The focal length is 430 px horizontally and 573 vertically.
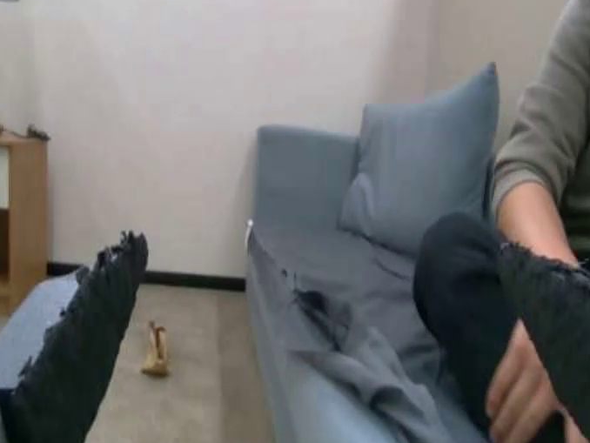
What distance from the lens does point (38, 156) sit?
155.3 centimetres

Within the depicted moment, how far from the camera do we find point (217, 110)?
185.7cm

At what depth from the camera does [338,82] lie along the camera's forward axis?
1.94 meters

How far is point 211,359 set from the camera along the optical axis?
4.477ft

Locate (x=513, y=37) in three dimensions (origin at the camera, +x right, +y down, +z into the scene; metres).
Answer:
(0.715, -0.449, 1.421)

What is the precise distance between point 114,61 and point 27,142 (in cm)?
45.4

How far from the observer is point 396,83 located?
2.00 metres

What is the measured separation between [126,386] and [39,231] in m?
0.74

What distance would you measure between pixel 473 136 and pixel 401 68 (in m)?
0.75

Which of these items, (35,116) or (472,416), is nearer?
(472,416)

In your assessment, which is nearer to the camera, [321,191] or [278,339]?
[278,339]

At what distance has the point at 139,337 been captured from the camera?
142.1cm

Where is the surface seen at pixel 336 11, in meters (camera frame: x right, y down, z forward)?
(0.181, -0.690, 1.904)

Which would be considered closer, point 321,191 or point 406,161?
point 406,161

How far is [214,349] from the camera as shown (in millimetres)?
1439

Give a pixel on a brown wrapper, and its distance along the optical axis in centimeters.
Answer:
(157, 352), 125.3 centimeters

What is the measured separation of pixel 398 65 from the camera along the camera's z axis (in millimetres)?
1989

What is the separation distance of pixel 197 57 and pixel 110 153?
47.6 cm
